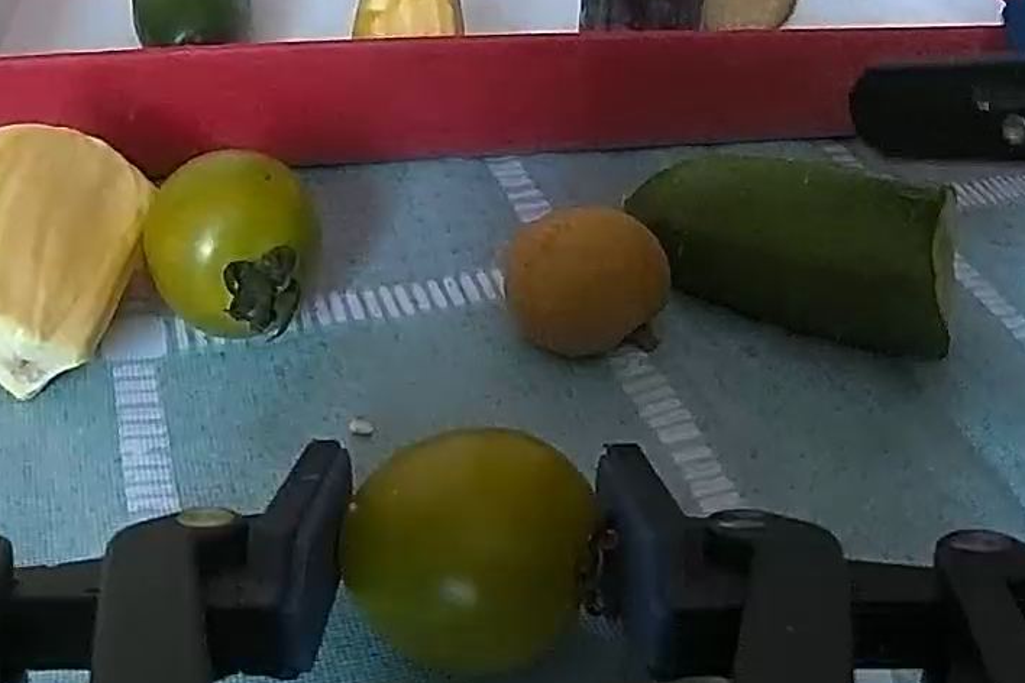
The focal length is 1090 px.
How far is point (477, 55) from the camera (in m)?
0.238
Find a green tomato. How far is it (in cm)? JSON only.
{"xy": [471, 550], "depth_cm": 12.5}
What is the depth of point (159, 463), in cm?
17.6
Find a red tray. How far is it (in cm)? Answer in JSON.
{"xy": [459, 99], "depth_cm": 24.5}
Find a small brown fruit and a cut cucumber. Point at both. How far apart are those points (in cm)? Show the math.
Small brown fruit: at (585, 282), depth: about 19.5 cm
Cut cucumber: at (795, 248), depth: about 20.5 cm
Difference in the image plane: about 4.3 cm
Depth difference = 20.5 - 19.5 = 1.0 cm
Straight-line distance = sqrt(difference in the image plane^2 + depth difference^2) = sqrt(4.3^2 + 1.0^2) = 4.4 cm
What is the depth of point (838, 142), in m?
0.278
